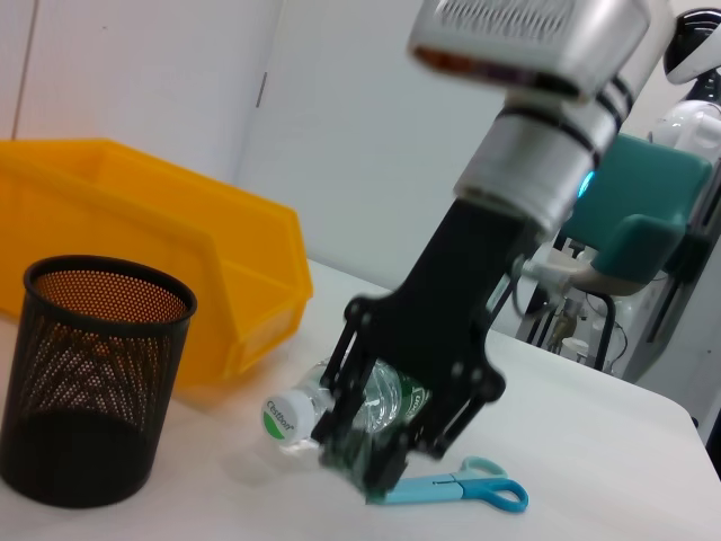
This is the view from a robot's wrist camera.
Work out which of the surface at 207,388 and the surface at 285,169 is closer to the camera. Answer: The surface at 207,388.
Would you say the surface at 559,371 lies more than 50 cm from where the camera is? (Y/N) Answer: Y.
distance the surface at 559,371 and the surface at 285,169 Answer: 41.4 cm.
